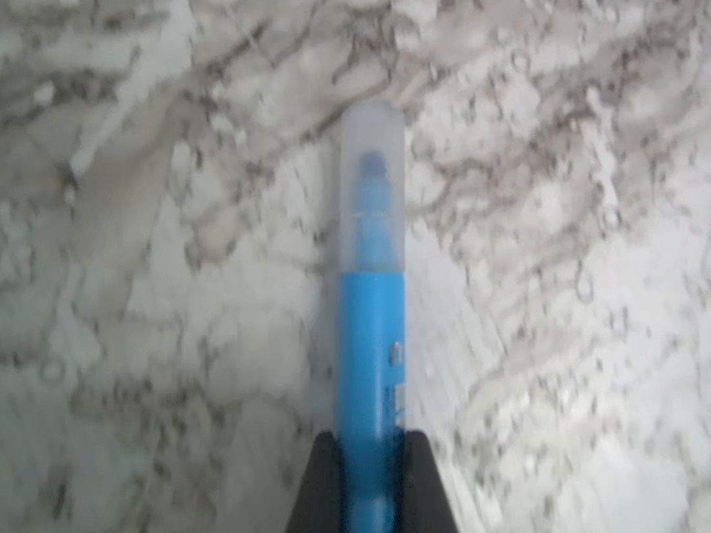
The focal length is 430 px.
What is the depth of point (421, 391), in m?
0.10
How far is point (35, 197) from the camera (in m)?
0.09
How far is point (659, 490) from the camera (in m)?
0.11
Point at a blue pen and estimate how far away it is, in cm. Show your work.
Pixel: (378, 313)
Edge pixels: (339, 344), (404, 344)
Apparent size = 404 - 339 = 65 px
Physical size ≈ 1.4 cm
Distance from the camera = focal length * physical size / apparent size = 430 * 1.4 / 65 = 9.3 cm
